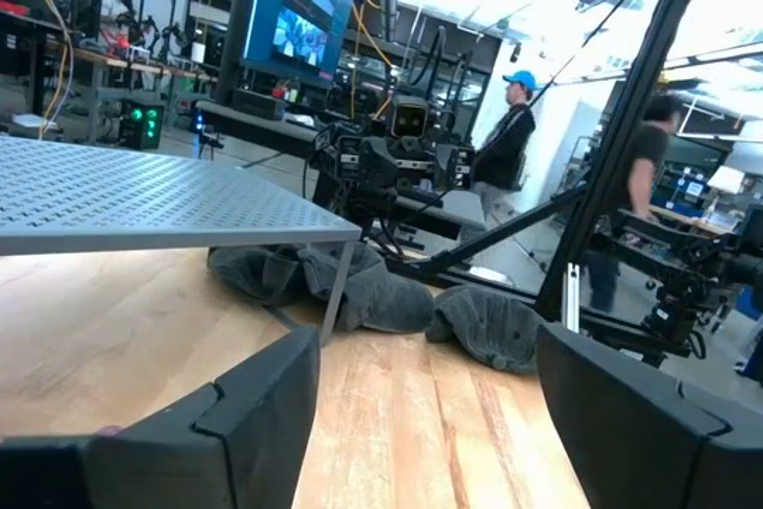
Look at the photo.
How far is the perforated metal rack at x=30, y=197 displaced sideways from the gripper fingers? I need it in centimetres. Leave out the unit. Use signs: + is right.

-23.2

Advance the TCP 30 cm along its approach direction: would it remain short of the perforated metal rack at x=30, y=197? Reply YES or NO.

NO.

